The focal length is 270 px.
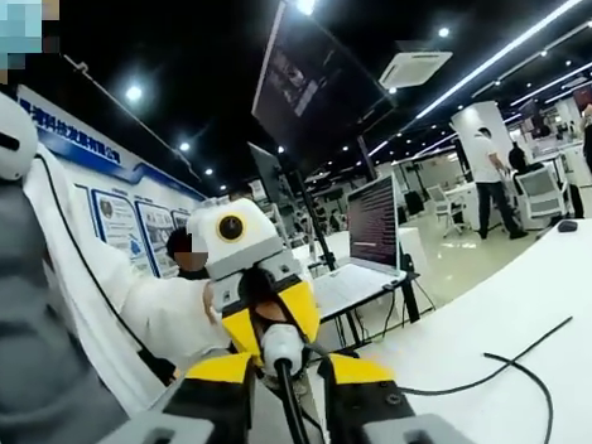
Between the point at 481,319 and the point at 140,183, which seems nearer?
the point at 481,319

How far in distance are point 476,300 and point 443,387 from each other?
33.1 centimetres

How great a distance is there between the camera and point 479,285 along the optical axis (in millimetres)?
633

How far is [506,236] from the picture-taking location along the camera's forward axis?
2843 millimetres

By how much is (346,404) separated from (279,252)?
196mm

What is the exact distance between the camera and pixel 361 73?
18.12 inches

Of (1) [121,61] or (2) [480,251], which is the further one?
(2) [480,251]

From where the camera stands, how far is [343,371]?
0.084 meters

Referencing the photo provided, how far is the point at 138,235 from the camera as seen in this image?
228.7 centimetres

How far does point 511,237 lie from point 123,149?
196.37 inches

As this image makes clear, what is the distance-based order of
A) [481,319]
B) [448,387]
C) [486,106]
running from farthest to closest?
[486,106] → [481,319] → [448,387]

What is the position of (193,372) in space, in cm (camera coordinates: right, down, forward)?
(-3.8, 5.5, 8.2)

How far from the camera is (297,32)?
0.500m

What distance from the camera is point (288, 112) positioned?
2.592ft

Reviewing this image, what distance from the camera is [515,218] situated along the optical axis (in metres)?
2.665

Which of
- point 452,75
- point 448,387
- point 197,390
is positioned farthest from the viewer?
point 452,75

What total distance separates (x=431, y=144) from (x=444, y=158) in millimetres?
448

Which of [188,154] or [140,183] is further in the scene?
[188,154]

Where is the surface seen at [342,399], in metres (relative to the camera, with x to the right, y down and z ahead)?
(0.015, 0.055, 0.068)

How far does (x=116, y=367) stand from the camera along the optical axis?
0.214 meters

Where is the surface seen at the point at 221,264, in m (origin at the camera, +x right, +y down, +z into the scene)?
(-0.070, 0.039, 0.241)

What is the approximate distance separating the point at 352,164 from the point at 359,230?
3728 mm

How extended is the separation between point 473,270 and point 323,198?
2.759m
